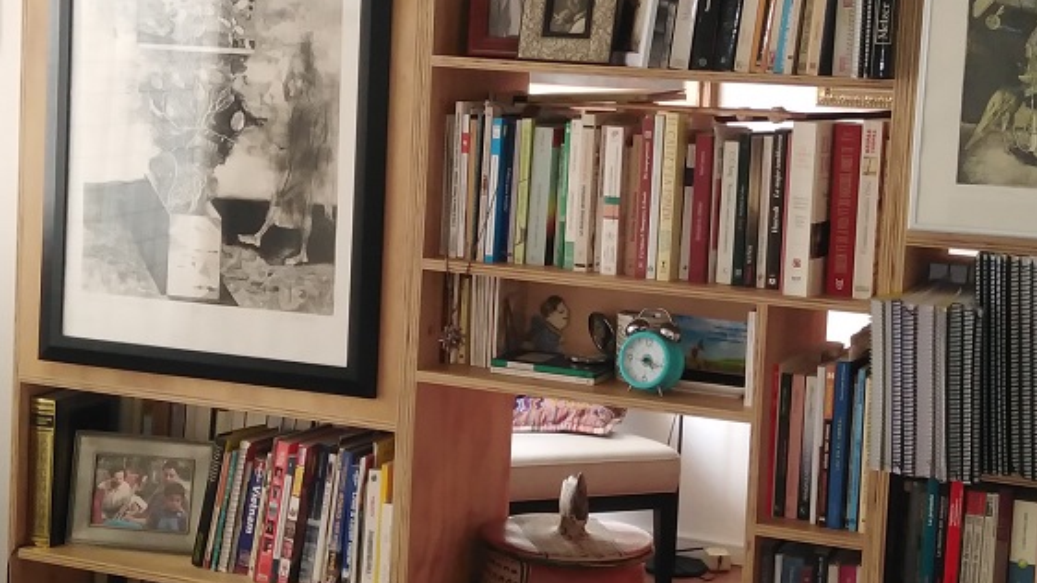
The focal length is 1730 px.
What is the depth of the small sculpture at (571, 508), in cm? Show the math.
Endpoints: (575, 473), (574, 543)
Actual span ≈ 10.7 cm
Span in the image = √((575 - 574)² + (543 - 473)²) = 70 px
Distance from the camera = focal length × actual span / span in the image = 1730 × 10.7 / 70 = 264.4 cm
